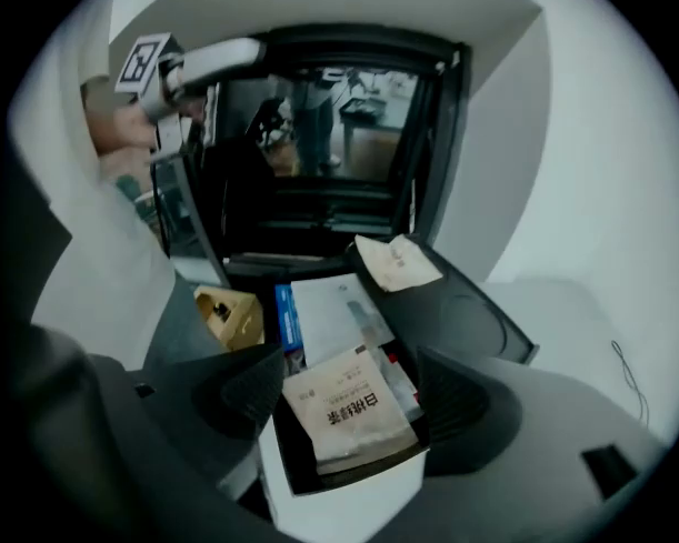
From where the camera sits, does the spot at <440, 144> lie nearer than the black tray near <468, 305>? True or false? false
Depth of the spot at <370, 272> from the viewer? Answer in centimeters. around 19.9 cm
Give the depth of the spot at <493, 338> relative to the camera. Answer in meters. around 0.128 m
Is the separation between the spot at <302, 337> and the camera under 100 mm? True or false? false
